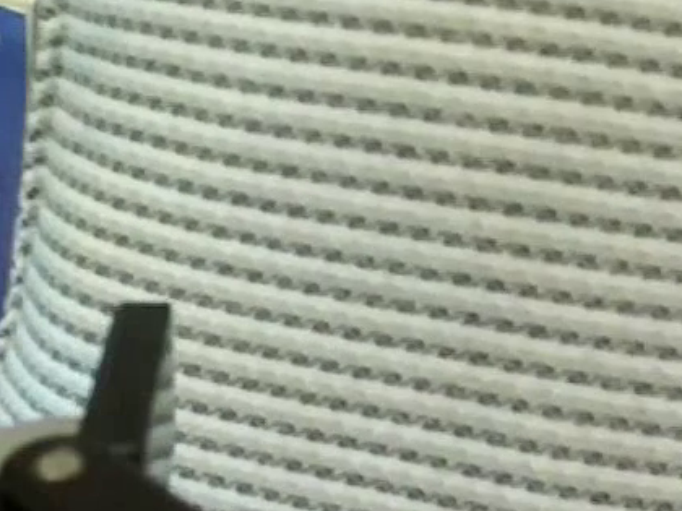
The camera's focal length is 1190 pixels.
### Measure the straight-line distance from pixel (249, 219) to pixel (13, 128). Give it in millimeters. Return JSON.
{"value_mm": 124}

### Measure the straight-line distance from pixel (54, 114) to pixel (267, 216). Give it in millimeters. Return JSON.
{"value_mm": 67}

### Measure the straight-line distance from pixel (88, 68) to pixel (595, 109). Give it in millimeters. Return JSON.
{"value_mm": 108}

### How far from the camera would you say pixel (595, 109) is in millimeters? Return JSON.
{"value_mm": 228}

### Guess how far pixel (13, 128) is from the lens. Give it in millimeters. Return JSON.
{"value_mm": 335}

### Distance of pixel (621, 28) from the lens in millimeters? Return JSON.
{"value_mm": 224}

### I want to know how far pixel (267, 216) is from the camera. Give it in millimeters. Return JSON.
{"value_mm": 239}

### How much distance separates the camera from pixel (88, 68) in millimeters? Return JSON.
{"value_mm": 258}

